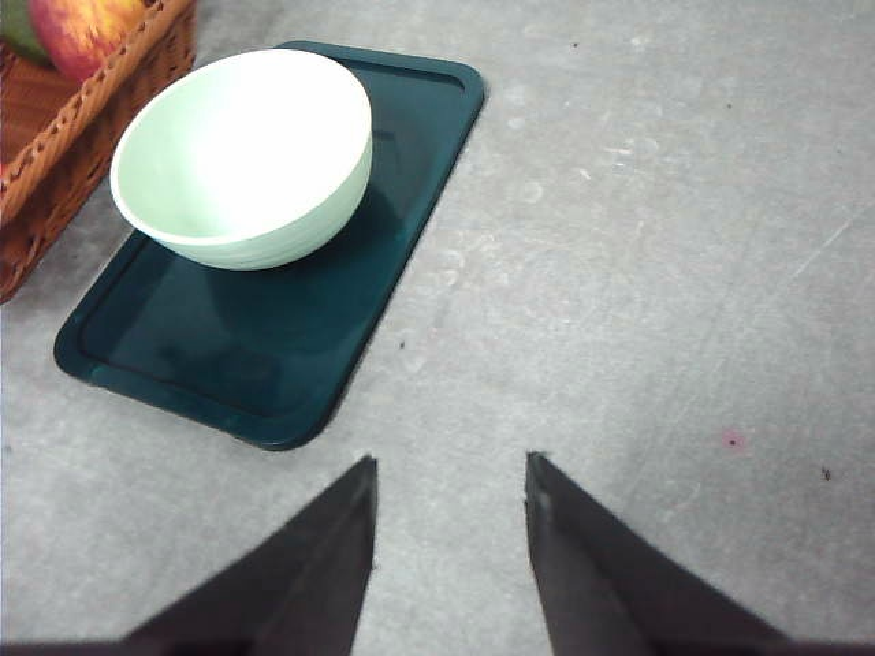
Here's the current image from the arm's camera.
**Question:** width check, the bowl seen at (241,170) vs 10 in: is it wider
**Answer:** No.

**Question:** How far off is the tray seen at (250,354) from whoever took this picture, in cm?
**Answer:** 31.8 cm.

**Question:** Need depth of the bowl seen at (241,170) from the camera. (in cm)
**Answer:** 36.0 cm.

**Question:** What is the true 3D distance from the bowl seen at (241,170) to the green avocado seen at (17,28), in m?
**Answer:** 0.203 m.

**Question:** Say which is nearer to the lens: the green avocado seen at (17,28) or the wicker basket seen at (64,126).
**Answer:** The wicker basket.

